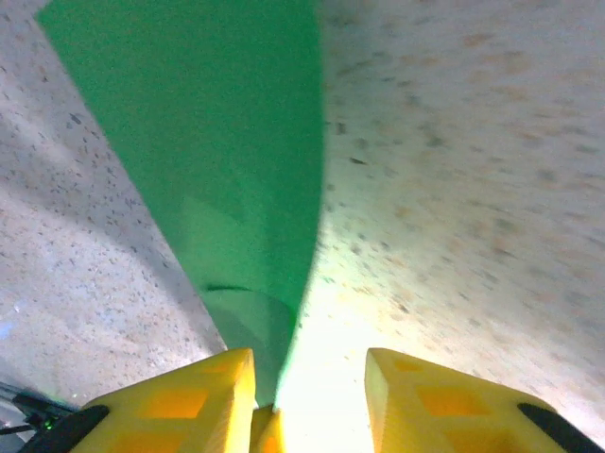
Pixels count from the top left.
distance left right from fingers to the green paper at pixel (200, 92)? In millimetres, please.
Left by 33 millimetres.

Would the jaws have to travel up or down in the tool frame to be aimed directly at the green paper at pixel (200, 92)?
Up.

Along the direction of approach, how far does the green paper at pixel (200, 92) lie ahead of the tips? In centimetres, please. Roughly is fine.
About 5 centimetres.

